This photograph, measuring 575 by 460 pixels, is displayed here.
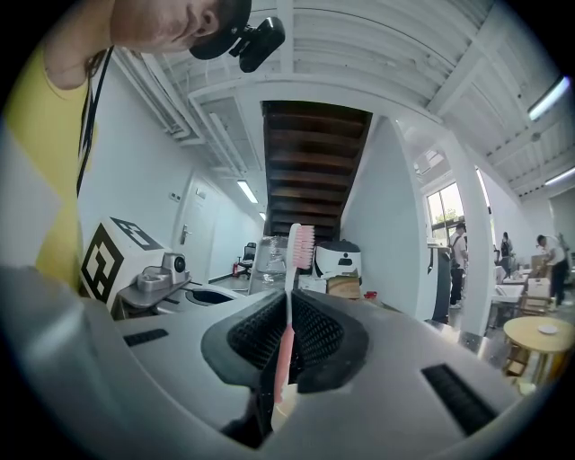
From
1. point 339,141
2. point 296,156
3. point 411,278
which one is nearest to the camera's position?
point 411,278

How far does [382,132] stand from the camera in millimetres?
1238

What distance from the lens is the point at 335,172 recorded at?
194.1 centimetres

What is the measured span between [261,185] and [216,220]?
1421mm

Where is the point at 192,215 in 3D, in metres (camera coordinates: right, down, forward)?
(-1.789, -0.181, 2.150)

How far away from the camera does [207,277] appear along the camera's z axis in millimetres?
2623

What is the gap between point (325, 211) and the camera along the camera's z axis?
2366mm

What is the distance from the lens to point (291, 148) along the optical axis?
68.57 inches

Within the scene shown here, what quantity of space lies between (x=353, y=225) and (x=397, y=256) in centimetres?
103.8

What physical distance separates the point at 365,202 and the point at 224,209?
3101mm

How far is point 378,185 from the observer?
1385 millimetres

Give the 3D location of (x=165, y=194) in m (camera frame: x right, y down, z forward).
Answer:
(-1.813, -0.445, 1.523)

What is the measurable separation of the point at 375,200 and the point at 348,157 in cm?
78.3

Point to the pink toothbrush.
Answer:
(297, 248)

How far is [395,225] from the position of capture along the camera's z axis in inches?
42.20

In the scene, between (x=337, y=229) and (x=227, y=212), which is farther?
(x=227, y=212)

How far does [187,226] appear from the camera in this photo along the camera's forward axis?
2035 mm

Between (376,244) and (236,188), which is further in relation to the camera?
(236,188)
